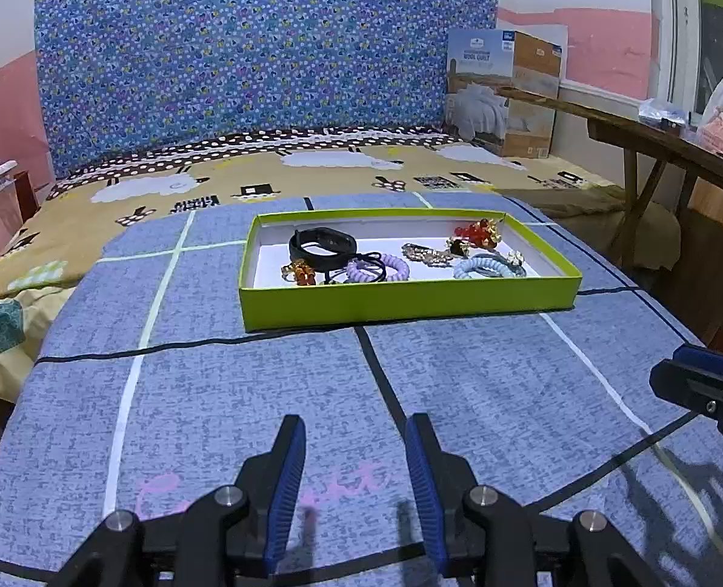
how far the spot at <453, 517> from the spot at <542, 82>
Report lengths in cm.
157.0
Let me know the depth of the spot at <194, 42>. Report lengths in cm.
105.1
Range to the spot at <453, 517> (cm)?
6.6
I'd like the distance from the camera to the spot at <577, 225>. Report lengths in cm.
75.1
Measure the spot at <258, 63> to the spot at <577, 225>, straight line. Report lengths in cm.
121.5
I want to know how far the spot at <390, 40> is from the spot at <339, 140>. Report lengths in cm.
53.7
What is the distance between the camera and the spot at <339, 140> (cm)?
130.1
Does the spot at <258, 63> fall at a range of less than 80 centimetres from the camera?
No.
